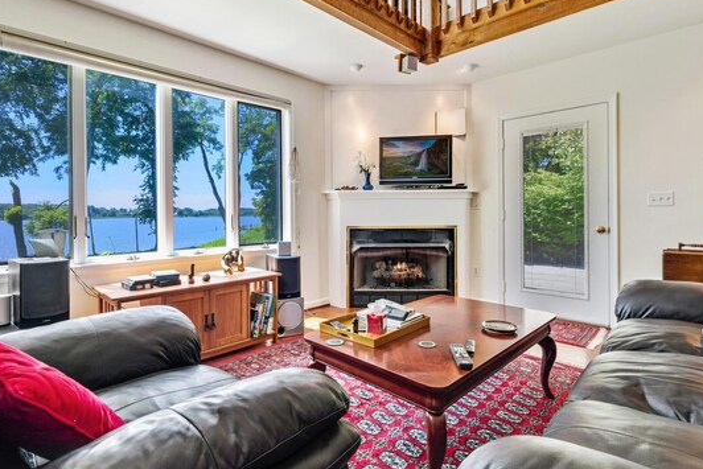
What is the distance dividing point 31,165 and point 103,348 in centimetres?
180

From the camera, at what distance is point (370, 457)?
1682 mm

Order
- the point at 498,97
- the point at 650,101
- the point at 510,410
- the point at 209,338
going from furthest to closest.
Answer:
1. the point at 498,97
2. the point at 650,101
3. the point at 209,338
4. the point at 510,410

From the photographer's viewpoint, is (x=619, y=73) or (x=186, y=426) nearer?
(x=186, y=426)

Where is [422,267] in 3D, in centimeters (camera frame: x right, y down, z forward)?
(79, 37, 441)

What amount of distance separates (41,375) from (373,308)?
1.48 metres

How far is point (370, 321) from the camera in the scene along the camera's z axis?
6.29 ft

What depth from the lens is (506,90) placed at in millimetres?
4093

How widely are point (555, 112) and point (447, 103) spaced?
1.10 meters

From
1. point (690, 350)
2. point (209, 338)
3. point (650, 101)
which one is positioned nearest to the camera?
point (690, 350)

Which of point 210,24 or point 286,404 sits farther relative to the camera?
point 210,24

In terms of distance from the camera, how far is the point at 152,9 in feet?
8.74

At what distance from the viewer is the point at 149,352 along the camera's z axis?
152 cm

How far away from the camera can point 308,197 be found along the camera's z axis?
4.18m

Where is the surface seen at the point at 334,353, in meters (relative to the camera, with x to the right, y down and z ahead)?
(-0.08, 0.53, 1.75)

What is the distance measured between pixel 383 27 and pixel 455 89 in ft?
5.78

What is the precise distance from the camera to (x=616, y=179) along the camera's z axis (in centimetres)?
351

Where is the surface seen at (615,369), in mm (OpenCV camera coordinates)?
(970, 495, 1476)

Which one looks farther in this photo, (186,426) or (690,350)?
(690,350)

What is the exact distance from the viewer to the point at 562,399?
2190mm

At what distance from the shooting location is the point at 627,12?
2810 mm

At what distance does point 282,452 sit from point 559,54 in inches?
159

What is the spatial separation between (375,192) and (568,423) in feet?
10.5
